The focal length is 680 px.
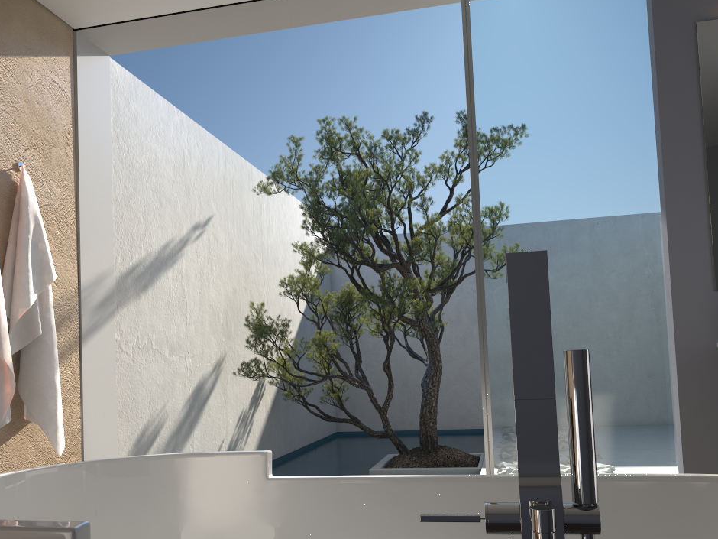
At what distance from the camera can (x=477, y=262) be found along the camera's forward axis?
3.46 meters

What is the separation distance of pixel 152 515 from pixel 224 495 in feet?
0.68

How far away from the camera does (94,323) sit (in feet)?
13.3

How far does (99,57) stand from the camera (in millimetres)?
4378

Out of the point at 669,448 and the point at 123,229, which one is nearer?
the point at 669,448

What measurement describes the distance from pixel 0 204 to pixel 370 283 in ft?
21.4

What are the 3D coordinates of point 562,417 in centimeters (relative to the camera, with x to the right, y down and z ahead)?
(101, 73, 329)

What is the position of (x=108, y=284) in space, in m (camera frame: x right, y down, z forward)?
(-1.56, 0.09, 4.22)

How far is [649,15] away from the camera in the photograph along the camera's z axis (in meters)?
3.39

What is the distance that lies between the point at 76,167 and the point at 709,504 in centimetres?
370

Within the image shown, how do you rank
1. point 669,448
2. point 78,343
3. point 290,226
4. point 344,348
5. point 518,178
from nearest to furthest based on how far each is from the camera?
1. point 669,448
2. point 518,178
3. point 78,343
4. point 290,226
5. point 344,348

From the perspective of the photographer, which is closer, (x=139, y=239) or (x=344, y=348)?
(x=139, y=239)

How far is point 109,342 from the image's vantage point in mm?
4176

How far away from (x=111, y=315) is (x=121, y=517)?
259 cm

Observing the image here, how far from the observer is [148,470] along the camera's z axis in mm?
1874

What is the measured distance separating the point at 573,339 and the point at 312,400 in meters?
5.47

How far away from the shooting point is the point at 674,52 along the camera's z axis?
3.29 metres

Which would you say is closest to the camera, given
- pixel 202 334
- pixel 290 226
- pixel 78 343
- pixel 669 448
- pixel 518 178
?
pixel 669 448

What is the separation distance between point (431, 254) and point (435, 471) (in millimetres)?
1917

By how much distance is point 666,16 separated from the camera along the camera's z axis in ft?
10.9

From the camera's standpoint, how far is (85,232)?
159 inches

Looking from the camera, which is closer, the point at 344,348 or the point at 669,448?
the point at 669,448

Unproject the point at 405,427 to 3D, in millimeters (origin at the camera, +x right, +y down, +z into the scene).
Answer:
(652, 2192, 9229)
